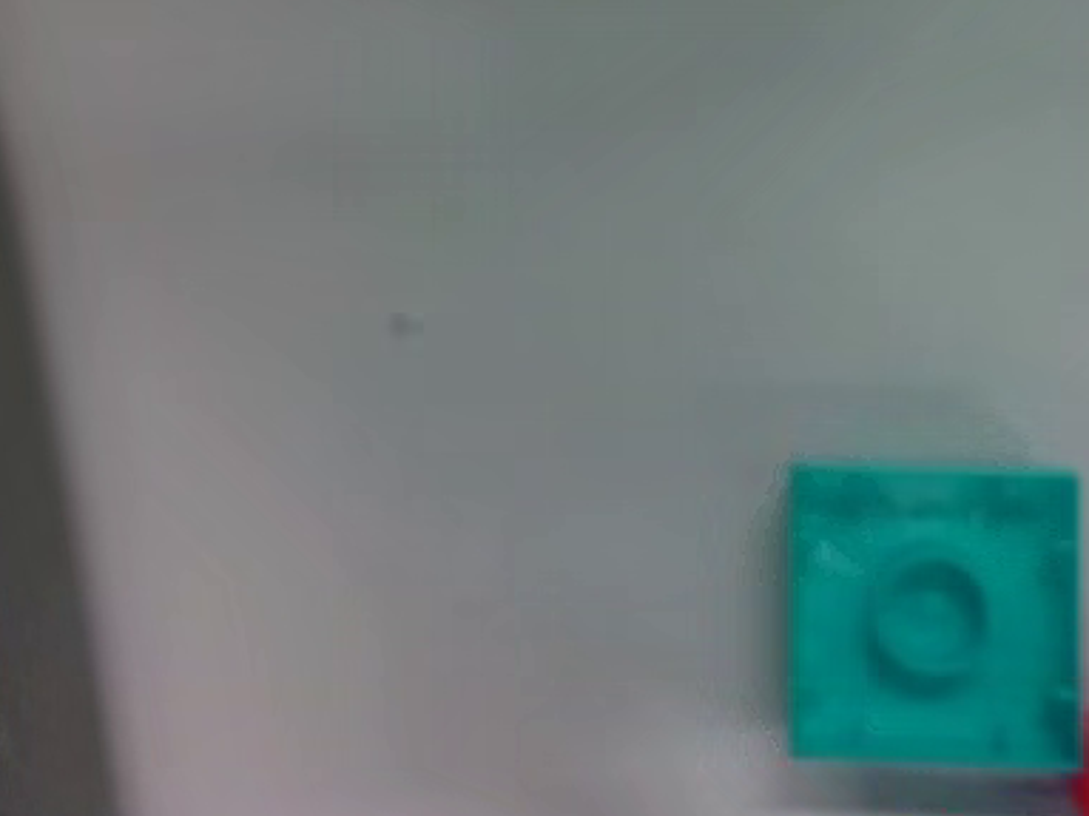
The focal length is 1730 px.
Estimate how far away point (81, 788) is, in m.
0.190
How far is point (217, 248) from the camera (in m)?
0.215
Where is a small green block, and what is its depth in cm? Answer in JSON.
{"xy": [934, 575], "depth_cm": 19.5}
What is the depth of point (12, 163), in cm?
20.9
